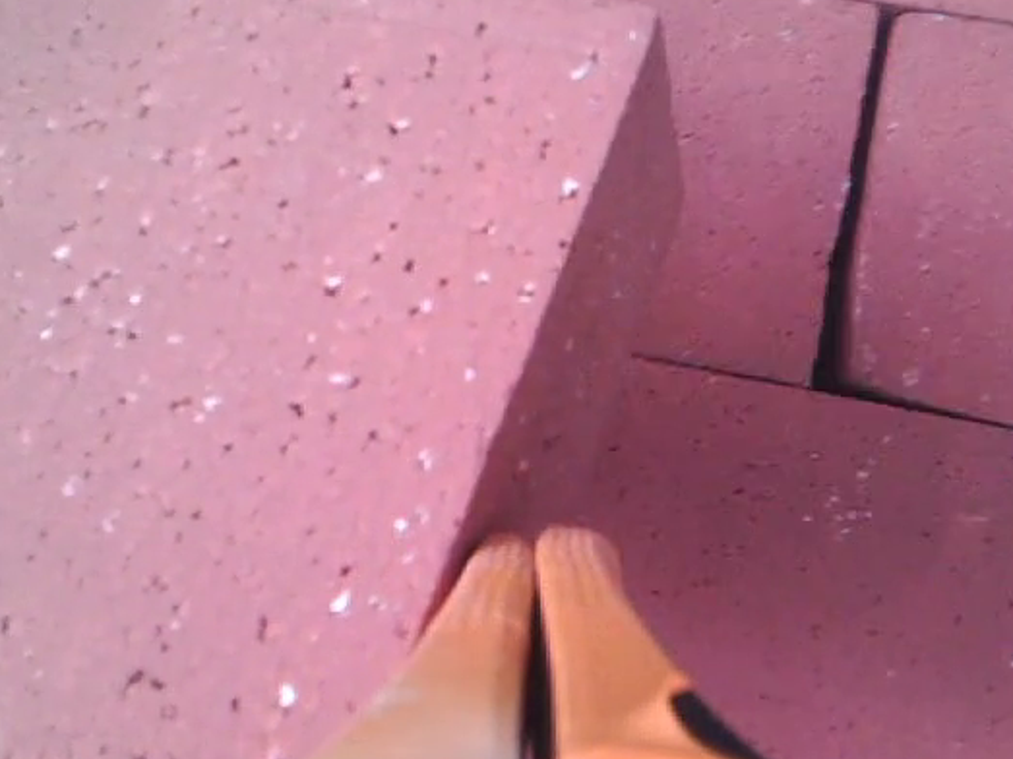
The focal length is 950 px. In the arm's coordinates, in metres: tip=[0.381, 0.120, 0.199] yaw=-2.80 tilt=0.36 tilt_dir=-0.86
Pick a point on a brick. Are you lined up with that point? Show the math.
Brick: at (1008, 283)
Where the gripper would land: (604, 442)
Error right in the image ≈ 0.114 m
Error up in the image ≈ 0.050 m
Image right, in the arm's axes = (cos(yaw), sin(yaw)) = (cos(-2.80), sin(-2.80)) = (-0.942, -0.335)
Image up, in the arm's axes = (-sin(yaw), cos(yaw)) = (0.335, -0.942)
Move = error right * image right + error up * image up = 0.114 * (-0.942, -0.335) + 0.050 * (0.335, -0.942) = (-0.091, -0.085) m
New position = tip + move = (0.381, 0.120) + (-0.091, -0.085) = (0.290, 0.035) m
Distance to move = sqrt((-0.091)^2 + (-0.085)^2) = 0.125 m
Lined up (within 0.02 m)? 0.125 >= 0.02, so no
